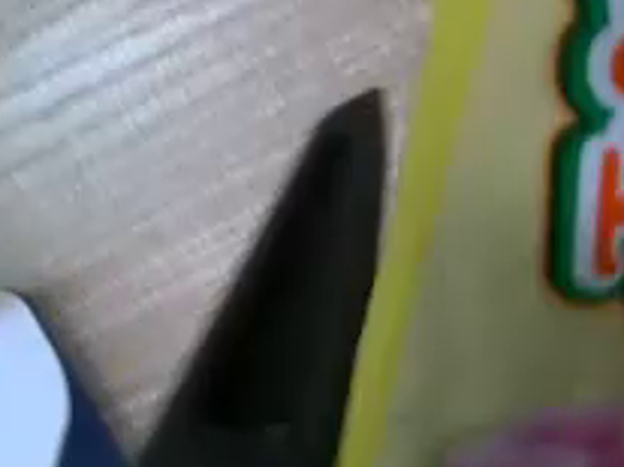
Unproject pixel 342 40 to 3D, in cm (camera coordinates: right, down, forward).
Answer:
(0.6, -3.8, 19.6)

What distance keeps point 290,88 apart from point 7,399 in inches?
3.31

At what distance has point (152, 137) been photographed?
0.212m

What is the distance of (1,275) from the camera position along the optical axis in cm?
23.2

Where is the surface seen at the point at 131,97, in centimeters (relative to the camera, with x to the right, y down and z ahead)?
(-3.6, -2.8, 21.1)

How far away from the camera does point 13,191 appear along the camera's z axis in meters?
0.224

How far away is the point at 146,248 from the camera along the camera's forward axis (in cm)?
21.9

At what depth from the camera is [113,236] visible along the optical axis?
0.723 feet

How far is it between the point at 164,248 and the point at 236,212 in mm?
18

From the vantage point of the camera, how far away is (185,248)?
0.217 meters

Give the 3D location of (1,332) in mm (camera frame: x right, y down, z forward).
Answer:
(-62, 20, 216)

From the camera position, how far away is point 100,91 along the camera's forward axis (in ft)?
0.697

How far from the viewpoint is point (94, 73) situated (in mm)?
212

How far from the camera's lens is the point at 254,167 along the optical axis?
8.20 inches

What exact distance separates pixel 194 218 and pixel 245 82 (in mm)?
31

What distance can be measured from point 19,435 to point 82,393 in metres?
0.018
